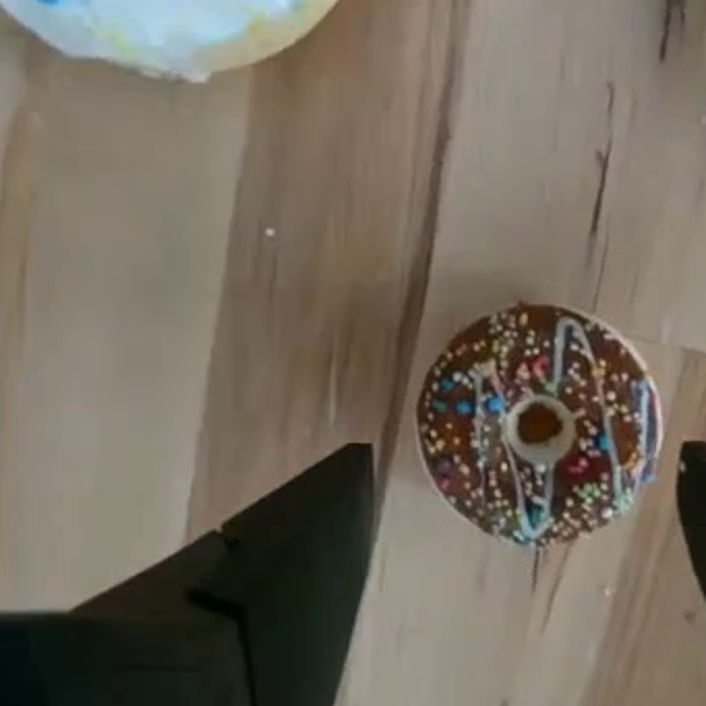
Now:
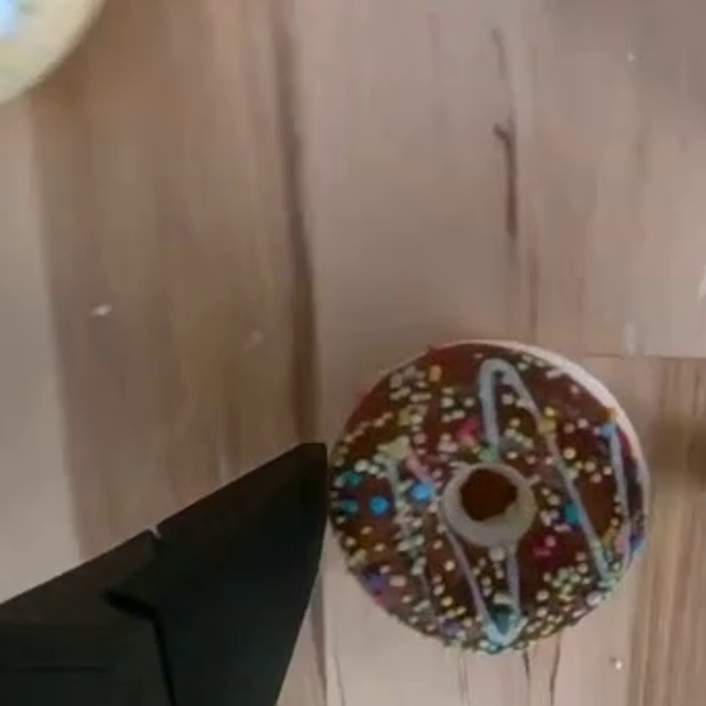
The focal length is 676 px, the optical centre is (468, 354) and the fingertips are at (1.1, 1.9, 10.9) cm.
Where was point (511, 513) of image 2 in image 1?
[553, 442]
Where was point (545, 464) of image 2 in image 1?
[591, 401]
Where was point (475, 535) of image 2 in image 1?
[523, 452]
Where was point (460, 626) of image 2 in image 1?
[503, 514]
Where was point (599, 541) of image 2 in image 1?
[620, 467]
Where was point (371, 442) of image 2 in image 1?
[467, 360]
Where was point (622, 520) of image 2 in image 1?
[639, 456]
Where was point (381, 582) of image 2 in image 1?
[450, 468]
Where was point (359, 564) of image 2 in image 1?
[436, 451]
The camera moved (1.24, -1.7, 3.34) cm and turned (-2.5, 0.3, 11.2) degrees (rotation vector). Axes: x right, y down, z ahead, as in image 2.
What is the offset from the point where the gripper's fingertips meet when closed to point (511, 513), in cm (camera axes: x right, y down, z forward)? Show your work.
Same point in image 1: (553, 442)
Lens distortion: small
With the camera's turn undone = (553, 442) rotated by (2.5, -0.3, -11.2) degrees = (562, 395)
Disparity in y = 395 − 513 = -118 px
Pixels from centre = 395 − 354 = 41 px
Depth = (focal length × move down − pixels from centre × move ahead) / disparity = (676 × (-1.7) − 41 × 3.34) / (-118) = (-1149.2 − 136.94) / (-118) = -1286.14 / (-118) = 10.9 cm
Right of the camera = (x − centre x) × depth / focal length = (511 − 468) × 10.9 / 676 = 0.7 cm
Down from the camera = (y − centre y) × depth / focal length = (513 − 354) × 10.9 / 676 = 2.6 cm
Offset = (right, down, depth) − fingertips = (0.7, 2.6, 10.9) − (1.1, 1.9, 10.9) = (-0.4, 0.7, 0.0) cm
Between the fingers? yes
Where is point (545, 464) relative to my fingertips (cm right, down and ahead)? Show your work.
Same point in image 1: (591, 401)
Lens distortion: small
With the camera's turn undone = (591, 401) rotated by (2.5, -0.3, -11.2) degrees = (591, 347)
Disparity in y = 347 − 464 = -117 px
Pixels from centre = 347 − 354 = -7 px
Depth = (focal length × move down − pixels from centre × move ahead) / disparity = (676 × (-1.7) − (-7) × 3.34) / (-117) = (-1149.2 − (-23.38)) / (-117) = -1125.82 / (-117) = 9.6 cm
Right of the camera = (x − centre x) × depth / focal length = (545 − 468) × 9.6 / 676 = 1.1 cm
Down from the camera = (y − centre y) × depth / focal length = (464 − 354) × 9.6 / 676 = 1.6 cm
Offset = (right, down, depth) − fingertips = (1.1, 1.6, 9.6) − (1.1, 1.9, 10.9) = (0.0, -0.3, -1.3) cm
Between the fingers? yes
